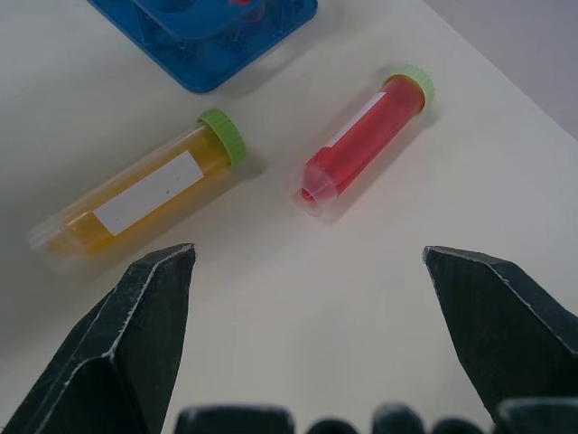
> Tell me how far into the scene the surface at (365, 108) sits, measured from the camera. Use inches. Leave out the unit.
9.0
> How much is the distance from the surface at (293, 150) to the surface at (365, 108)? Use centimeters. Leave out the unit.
5.3
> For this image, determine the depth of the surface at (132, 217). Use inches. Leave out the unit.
7.4
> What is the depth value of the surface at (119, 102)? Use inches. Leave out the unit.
9.1
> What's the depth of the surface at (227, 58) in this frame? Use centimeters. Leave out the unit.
24.5
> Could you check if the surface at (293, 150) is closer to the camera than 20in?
Yes.
